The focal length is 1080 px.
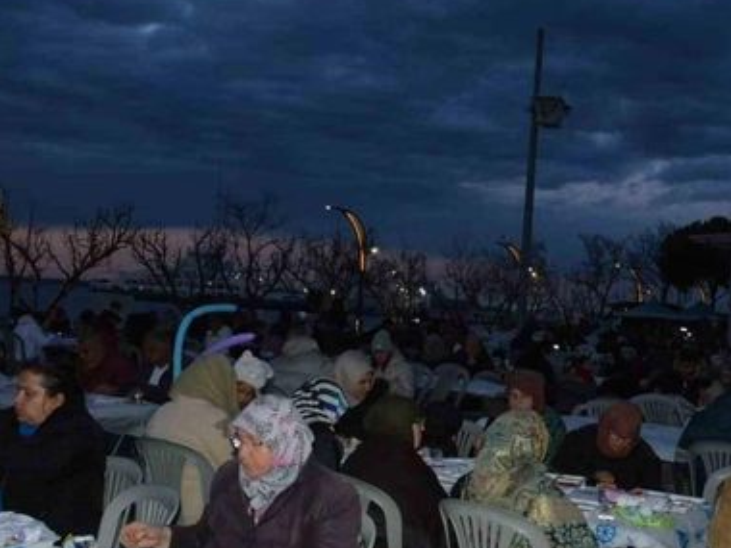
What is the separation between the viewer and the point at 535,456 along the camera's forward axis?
499cm

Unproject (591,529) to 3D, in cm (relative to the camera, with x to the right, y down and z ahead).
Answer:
(110, 124, 520)

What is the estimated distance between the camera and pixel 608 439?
21.0 ft

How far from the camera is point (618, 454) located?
6.41 meters

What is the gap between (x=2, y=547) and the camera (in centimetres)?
409

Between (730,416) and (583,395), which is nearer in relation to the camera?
(730,416)

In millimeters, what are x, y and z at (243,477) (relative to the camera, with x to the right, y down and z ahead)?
(-439, 735, 3933)

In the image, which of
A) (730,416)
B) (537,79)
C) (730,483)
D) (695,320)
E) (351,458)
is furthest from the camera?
(695,320)

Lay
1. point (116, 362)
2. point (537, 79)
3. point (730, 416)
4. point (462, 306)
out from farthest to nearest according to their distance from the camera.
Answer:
1. point (462, 306)
2. point (537, 79)
3. point (116, 362)
4. point (730, 416)

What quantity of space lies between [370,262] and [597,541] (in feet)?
164

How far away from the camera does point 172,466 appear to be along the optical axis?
5.80 meters

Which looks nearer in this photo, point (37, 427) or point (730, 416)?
point (37, 427)

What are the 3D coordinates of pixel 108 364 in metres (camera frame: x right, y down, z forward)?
(-2.45, 0.87, 10.52)

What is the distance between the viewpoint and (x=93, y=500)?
5.36 m

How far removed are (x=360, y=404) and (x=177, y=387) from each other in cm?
163

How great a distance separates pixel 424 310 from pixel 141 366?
35017 millimetres

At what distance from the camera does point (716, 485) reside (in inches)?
235

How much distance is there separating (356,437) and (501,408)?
5625 millimetres

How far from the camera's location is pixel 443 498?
506cm

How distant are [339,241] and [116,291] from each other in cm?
1126

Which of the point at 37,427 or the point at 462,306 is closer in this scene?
the point at 37,427

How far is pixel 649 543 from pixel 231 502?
2.28 meters

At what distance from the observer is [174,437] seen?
5941 millimetres
